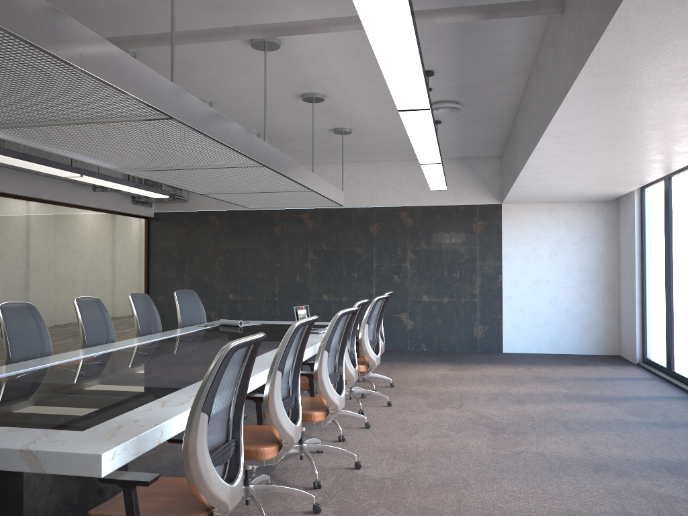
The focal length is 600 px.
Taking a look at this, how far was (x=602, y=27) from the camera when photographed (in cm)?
283

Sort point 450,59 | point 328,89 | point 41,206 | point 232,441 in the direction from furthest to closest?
point 41,206
point 328,89
point 450,59
point 232,441

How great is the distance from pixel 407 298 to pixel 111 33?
6890 mm

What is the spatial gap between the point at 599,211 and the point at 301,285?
527 centimetres

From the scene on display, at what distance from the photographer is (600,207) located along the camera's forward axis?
9.90 metres

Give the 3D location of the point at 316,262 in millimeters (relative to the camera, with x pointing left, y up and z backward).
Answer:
(507, -79, -10840)

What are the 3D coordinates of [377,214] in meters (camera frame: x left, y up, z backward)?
(-0.61, 0.77, -10.63)

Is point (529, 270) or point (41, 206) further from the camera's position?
point (529, 270)

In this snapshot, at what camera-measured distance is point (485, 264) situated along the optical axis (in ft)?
33.6

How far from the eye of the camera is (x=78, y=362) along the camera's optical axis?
4393 millimetres

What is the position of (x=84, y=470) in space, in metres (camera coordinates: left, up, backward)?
(0.96, -0.79, -2.21)

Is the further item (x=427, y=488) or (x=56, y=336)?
(x=56, y=336)

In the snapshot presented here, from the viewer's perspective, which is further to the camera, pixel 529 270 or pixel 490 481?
pixel 529 270

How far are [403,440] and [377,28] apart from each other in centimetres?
351

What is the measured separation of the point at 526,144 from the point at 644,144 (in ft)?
3.93

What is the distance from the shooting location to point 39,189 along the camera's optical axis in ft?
27.6

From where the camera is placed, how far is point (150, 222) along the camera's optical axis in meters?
11.5

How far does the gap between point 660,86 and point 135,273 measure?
9515mm

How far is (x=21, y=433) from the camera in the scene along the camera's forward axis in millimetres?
2473

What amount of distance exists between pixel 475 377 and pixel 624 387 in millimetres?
1781

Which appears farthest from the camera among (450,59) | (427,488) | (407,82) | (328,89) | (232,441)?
(328,89)

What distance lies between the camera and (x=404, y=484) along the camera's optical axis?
13.0 feet

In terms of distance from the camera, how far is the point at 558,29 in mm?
4111
